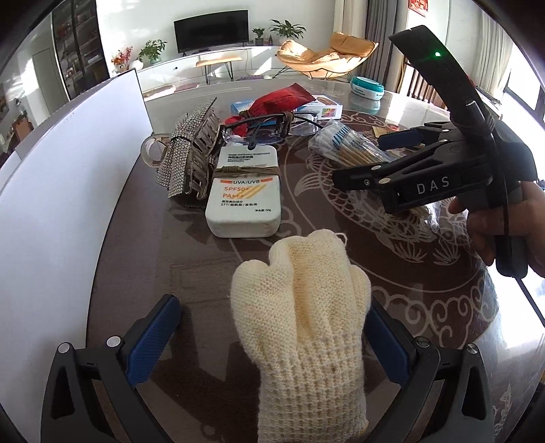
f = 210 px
Pixel [200, 364] has a depth from the camera of 3.7 in.
Pixel [355, 224] appears at a camera distance of 5.7 in.
The distance from the camera to pixel [126, 187] is 6.8 in.
Measured point to point, pixel [355, 224] and pixel [200, 364] are 5.4 in apart.
The picture puts pixel [364, 83] at a depth of 12.2 in.
Measured in 3D, the distance from pixel [236, 147] to pixel [223, 139] is 0.5 in.
Of pixel [236, 147] and pixel [217, 342], the shallower in depth is pixel [217, 342].
The distance from the camera to pixel [223, 139] is 6.3 in.
